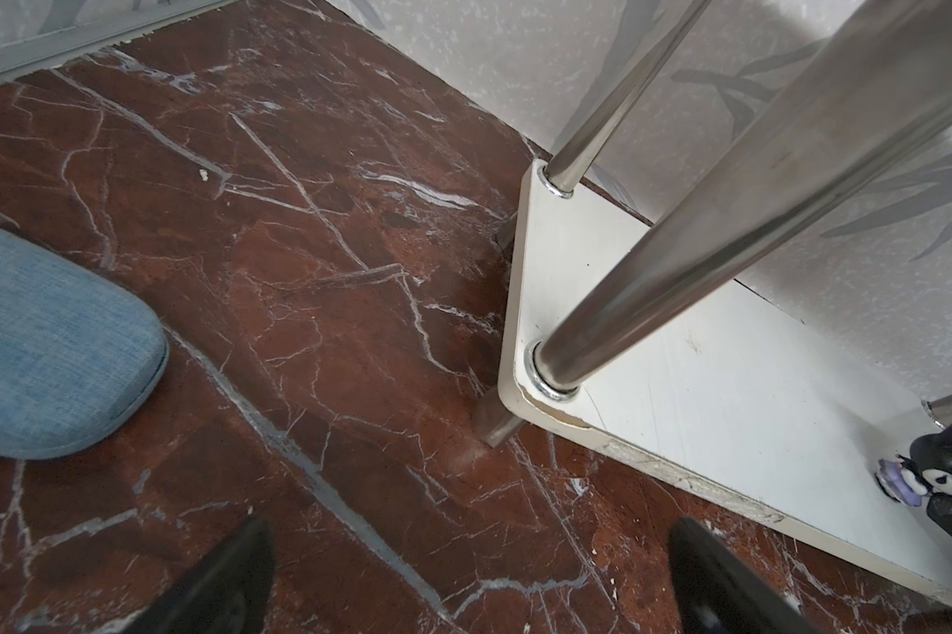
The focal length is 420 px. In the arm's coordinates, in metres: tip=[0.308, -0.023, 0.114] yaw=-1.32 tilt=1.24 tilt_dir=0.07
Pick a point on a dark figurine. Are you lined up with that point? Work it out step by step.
Dark figurine: at (948, 466)
Where the gripper would land, going straight down: (342, 617)
Offset right in the image ≈ 0.329 m
Offset up in the image ≈ 0.076 m
Image right, in the arm's axes = (cos(yaw), sin(yaw)) = (cos(-1.32), sin(-1.32)) = (0.248, -0.969)
Image up, in the arm's axes = (-sin(yaw), cos(yaw)) = (0.969, 0.248)
Move = offset right * image right + offset up * image up = 0.329 * (0.248, -0.969) + 0.076 * (0.969, 0.248) = (0.155, -0.300) m
Goal = tip + move = (0.308, -0.023) + (0.155, -0.300) = (0.463, -0.323) m
Length of the move = sqrt(0.155^2 + (-0.300)^2) = 0.338 m
Lined up (within 0.02 m)? 0.338 >= 0.02, so no
